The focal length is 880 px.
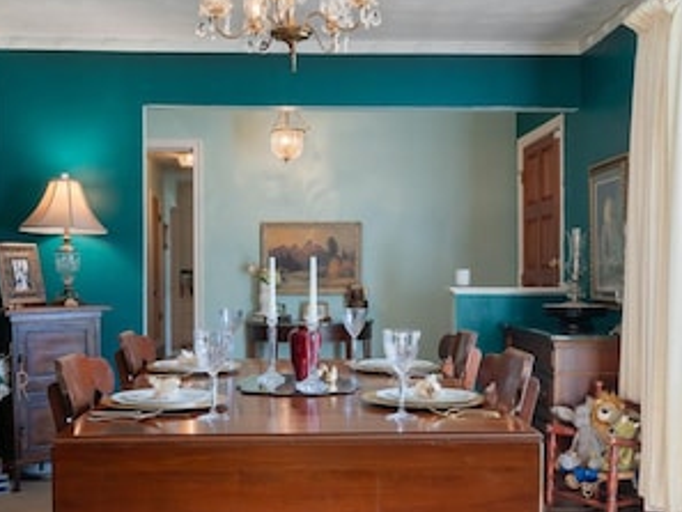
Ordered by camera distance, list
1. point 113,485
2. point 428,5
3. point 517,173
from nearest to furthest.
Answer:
point 113,485 → point 428,5 → point 517,173

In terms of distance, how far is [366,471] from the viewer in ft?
6.23

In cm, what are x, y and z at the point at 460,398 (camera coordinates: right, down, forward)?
(31, 37, 228)

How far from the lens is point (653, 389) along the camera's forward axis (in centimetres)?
353

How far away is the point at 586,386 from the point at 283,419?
7.86 ft

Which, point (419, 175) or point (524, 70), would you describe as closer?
point (524, 70)

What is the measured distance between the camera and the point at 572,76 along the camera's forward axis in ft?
16.7

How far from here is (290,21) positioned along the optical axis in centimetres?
259

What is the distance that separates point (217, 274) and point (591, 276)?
3089 mm

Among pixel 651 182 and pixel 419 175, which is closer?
pixel 651 182

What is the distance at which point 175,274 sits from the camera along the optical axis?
333 inches

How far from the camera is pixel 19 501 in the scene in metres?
4.13

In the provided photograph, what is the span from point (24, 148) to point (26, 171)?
0.13 metres

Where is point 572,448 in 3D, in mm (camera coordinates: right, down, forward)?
(1061, 883, 4003)

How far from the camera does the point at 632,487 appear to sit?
157 inches

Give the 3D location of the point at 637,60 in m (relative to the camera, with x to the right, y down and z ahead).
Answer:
(1.30, -0.86, 3.88)

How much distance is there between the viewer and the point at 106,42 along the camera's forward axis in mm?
4919

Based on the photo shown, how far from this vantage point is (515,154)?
22.6 ft

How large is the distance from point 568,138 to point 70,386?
3831 mm

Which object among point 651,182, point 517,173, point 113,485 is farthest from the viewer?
point 517,173

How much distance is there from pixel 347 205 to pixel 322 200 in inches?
8.0

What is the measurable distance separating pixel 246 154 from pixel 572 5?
10.5ft

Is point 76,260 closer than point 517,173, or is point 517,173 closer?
point 76,260
